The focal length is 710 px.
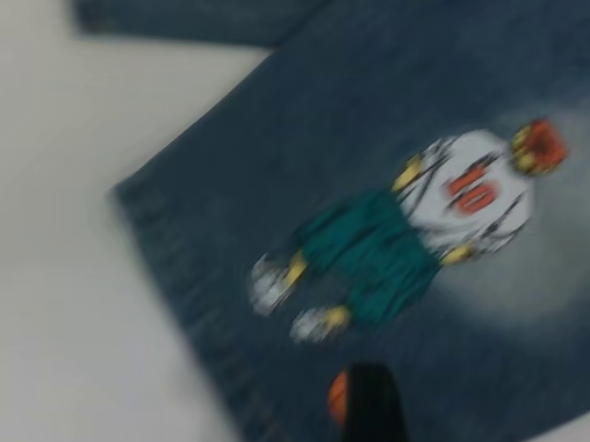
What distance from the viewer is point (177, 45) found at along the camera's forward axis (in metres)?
0.382

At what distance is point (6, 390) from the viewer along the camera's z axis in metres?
0.346

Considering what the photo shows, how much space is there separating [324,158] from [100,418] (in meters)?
0.166

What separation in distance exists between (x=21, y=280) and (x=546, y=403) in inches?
10.13

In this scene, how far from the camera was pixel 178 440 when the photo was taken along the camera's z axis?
1.098ft

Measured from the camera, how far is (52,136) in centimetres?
37.8

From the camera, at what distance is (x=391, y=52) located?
13.87 inches

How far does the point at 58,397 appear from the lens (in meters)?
0.343

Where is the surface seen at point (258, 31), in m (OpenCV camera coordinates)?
(-0.019, -0.098, 0.373)

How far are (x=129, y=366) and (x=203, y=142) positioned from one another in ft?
0.381

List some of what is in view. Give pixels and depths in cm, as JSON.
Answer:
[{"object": "ball", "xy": [337, 397], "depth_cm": 32.2}]

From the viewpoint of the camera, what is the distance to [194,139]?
355 mm

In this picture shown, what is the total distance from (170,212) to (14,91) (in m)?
0.118

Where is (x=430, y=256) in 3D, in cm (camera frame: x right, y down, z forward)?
(6.2, 1.7, 33.0)

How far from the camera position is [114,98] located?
0.380 metres
